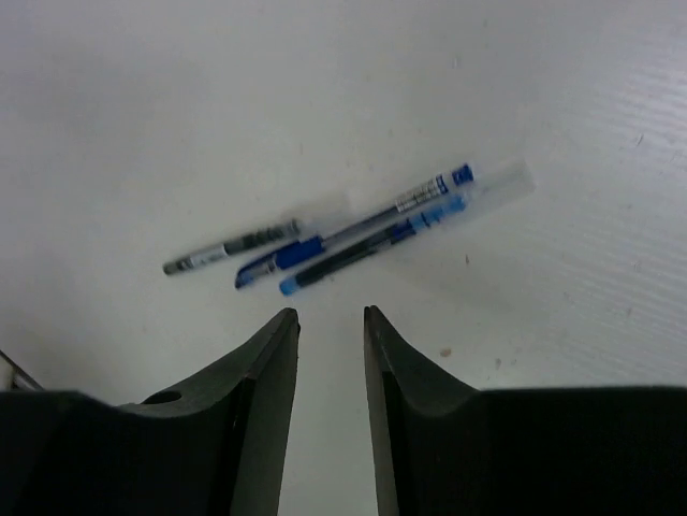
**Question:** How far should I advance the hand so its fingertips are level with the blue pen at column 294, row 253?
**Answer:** 7.0 centimeters.

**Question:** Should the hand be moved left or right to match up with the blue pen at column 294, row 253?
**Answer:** Left.

